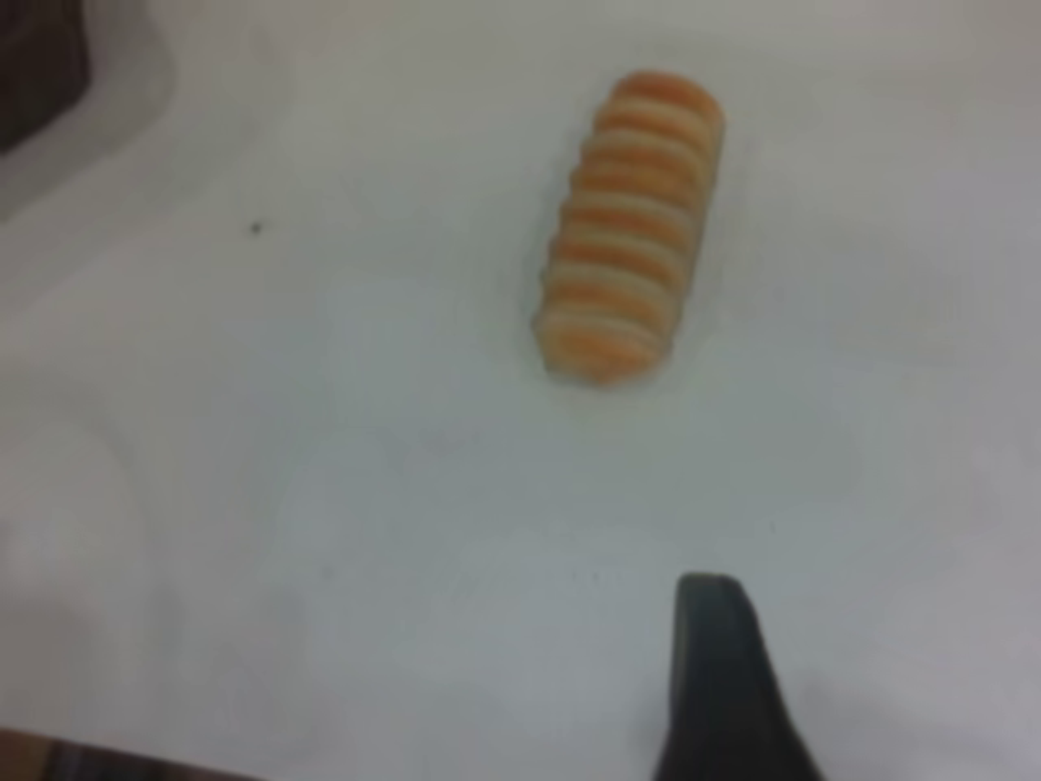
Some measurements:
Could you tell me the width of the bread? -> That'd be about 6.3 centimeters.
